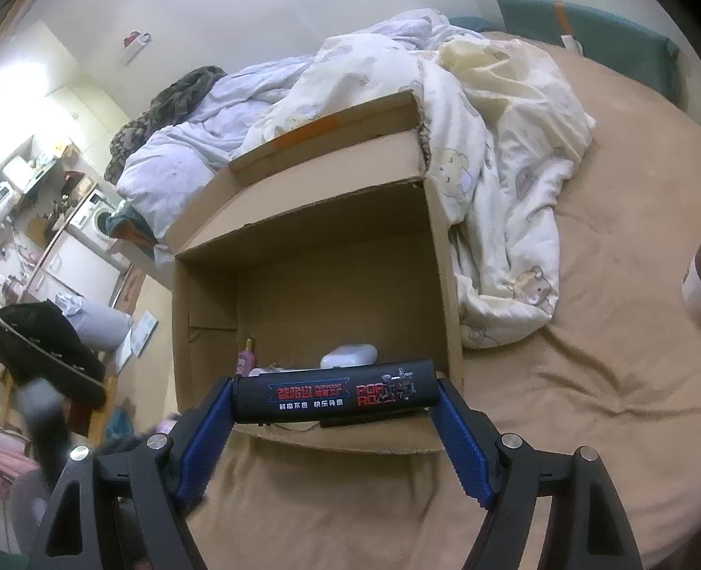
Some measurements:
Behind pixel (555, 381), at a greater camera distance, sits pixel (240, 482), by 5.8 cm.
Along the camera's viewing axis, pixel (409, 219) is 25.4 cm out.
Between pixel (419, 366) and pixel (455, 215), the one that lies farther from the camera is pixel (455, 215).
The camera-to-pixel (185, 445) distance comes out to 6.3 cm.
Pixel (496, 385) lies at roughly 23.5 cm from the camera.
